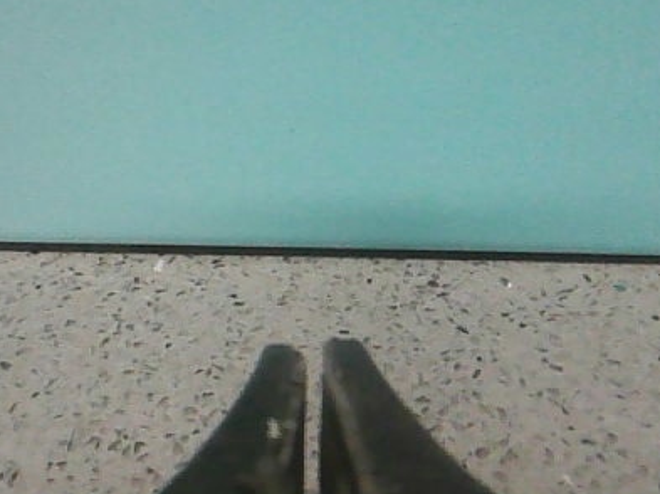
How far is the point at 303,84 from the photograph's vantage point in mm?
180

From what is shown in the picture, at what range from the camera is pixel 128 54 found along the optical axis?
0.18 meters

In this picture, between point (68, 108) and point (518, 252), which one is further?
point (518, 252)

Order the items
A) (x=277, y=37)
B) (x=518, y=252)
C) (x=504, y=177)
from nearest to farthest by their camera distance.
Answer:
(x=277, y=37)
(x=504, y=177)
(x=518, y=252)

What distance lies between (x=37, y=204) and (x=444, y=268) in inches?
4.09

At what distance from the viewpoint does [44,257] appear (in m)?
0.21

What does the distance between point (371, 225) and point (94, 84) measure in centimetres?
7.5

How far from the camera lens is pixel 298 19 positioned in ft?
0.56

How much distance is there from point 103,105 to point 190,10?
0.03 m

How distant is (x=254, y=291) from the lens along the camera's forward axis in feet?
0.68

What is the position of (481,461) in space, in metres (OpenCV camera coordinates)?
(0.030, 0.043, 0.170)

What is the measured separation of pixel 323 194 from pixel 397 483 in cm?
13.0

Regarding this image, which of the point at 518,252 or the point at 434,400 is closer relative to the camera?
the point at 434,400

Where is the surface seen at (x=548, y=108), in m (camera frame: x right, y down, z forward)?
(0.048, -0.031, 0.183)

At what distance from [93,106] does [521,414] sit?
0.12 m

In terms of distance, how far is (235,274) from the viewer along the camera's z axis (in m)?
0.21

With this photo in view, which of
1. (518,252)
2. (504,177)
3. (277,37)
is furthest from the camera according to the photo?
(518,252)

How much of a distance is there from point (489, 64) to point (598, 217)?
0.175 feet

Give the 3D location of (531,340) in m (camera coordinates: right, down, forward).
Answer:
(0.047, 0.022, 0.197)

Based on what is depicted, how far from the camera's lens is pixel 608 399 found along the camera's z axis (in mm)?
184

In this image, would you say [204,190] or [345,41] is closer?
[345,41]

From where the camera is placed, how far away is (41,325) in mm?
194

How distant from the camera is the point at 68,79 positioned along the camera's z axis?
0.591ft
